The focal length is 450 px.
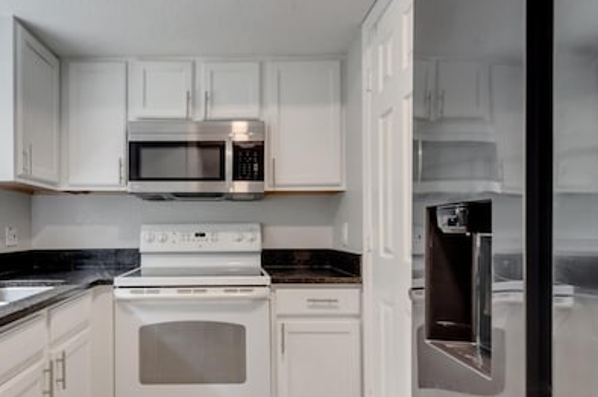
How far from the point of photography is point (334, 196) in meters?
2.92

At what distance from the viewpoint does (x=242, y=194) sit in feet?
8.45

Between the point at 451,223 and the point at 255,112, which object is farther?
the point at 255,112

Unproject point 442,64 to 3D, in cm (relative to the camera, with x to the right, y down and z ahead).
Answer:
(26, -25, 93)

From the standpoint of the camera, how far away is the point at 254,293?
2191mm

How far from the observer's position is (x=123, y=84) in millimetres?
2552

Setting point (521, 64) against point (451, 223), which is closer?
point (521, 64)

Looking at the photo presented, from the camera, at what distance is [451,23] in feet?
2.96

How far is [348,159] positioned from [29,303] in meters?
1.80

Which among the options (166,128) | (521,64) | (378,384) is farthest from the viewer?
(166,128)

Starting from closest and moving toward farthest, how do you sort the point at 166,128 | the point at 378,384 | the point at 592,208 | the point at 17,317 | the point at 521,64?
the point at 592,208 < the point at 521,64 < the point at 17,317 < the point at 378,384 < the point at 166,128

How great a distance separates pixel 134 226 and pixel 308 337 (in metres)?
1.32

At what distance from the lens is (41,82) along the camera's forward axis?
7.41 ft

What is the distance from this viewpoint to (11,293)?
190cm

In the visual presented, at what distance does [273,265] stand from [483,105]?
2207 millimetres

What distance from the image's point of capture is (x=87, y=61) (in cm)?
253

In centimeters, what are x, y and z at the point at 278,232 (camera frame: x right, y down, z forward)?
(-14, 22, 289)

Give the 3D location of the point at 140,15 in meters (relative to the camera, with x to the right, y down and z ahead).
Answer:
(-0.75, -0.86, 2.10)

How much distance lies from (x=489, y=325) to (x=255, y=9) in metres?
1.77

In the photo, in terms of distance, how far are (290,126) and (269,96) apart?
0.21 meters

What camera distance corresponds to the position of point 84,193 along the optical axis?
103 inches

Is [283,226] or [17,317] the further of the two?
[283,226]

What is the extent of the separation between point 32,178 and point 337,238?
5.75 ft
